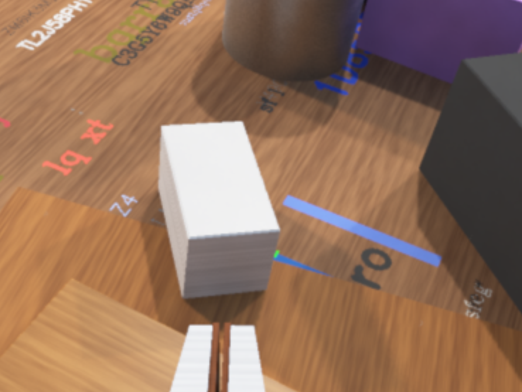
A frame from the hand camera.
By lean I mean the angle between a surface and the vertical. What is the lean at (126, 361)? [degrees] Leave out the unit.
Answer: 90
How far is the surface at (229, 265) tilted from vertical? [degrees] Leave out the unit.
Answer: 0
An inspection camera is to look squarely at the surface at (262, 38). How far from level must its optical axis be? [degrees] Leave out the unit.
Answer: 0
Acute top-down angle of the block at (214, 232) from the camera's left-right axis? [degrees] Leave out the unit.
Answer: 76
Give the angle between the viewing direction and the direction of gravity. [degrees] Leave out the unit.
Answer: 46
